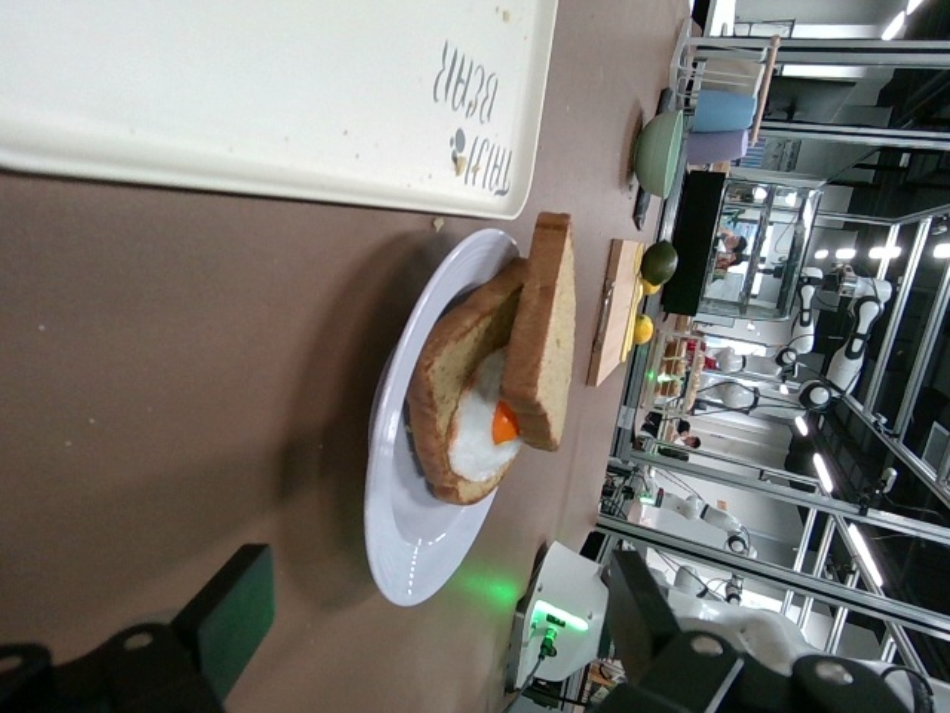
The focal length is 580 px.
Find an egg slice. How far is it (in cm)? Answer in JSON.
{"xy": [486, 441], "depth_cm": 34.6}
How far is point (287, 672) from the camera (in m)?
0.275
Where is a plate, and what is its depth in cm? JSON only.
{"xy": [420, 535], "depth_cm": 34.2}
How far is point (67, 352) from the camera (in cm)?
14.7
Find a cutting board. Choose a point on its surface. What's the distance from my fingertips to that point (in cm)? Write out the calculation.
Where the fingertips would meet: pixel (443, 580), depth ≈ 16.4 cm
Cutting board: pixel (625, 259), depth ≈ 93.4 cm
Ahead = object depth - fingertip depth = 93.4 - 16.4 = 77.0 cm
Right of the fingertips ≈ 24.7 cm
Down from the fingertips ≈ -23.1 cm
Straight-line distance = √(ahead² + right² + down²) = √(77.0² + 24.7² + (-23.1)²) = 84.1 cm
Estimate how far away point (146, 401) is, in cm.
17.3
